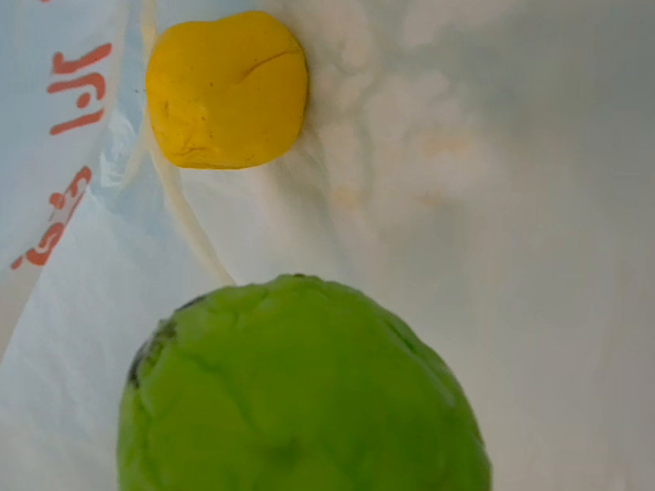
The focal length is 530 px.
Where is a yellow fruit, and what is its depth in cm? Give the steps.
Position in the image: (226, 76)
Edges: (147, 107), (307, 79)
Apparent span = √((307 - 147)² + (107 - 79)²) = 162 px
Real span ≈ 7.8 cm
Distance = focal length · real span / apparent span = 530 · 7.8 / 162 = 25.5 cm
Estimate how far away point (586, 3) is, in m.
0.14
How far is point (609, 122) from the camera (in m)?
0.14
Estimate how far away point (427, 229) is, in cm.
21.4
